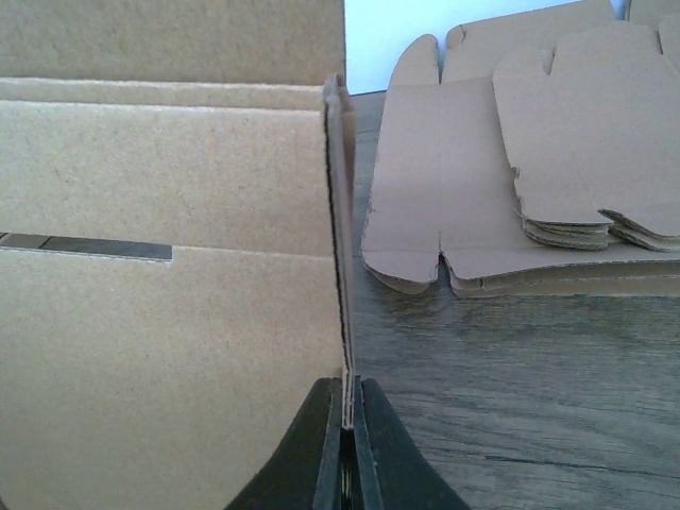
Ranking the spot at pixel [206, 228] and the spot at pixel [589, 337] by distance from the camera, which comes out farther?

The spot at pixel [589, 337].

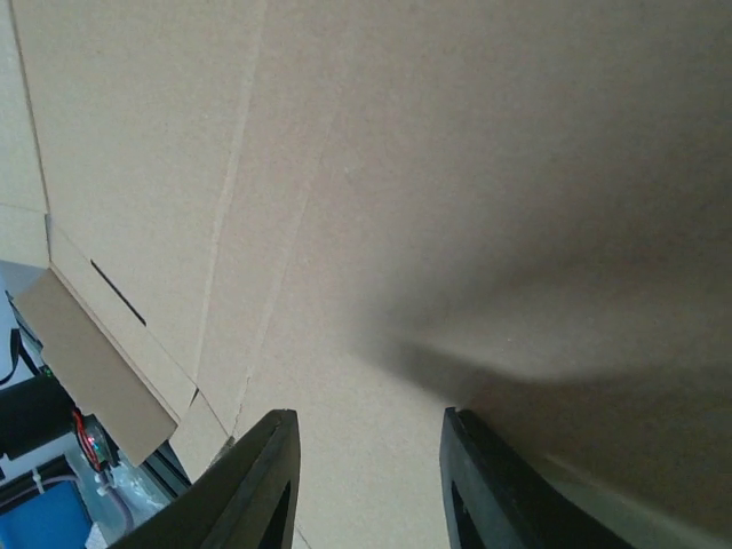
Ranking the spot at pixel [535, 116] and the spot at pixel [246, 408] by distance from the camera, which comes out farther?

The spot at pixel [246, 408].

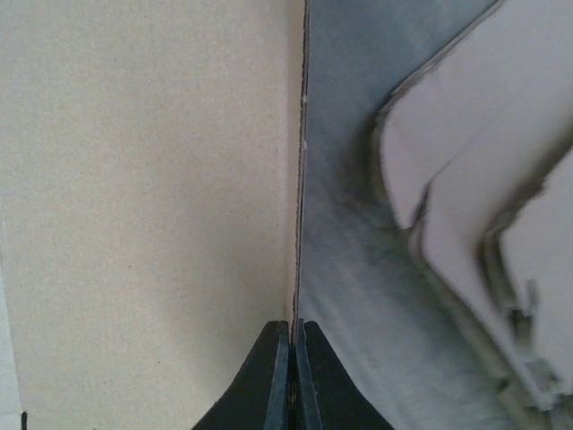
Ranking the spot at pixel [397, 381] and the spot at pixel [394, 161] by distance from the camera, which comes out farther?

The spot at pixel [397, 381].

